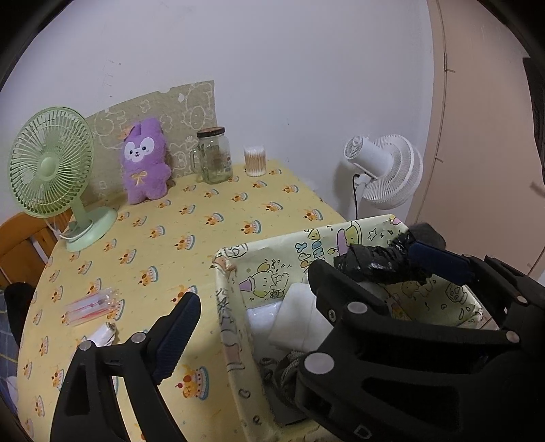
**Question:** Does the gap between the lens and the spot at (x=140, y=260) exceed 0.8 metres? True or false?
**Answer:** False.

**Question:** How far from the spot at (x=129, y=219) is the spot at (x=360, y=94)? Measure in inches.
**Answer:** It's about 33.9 inches.

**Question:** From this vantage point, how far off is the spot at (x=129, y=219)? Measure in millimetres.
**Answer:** About 409 millimetres.

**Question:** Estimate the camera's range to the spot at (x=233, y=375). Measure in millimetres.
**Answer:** 94 millimetres.

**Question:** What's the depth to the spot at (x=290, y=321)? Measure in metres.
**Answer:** Looks like 0.169 metres.

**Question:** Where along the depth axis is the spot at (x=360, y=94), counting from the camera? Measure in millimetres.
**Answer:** Roughly 612 millimetres from the viewpoint.

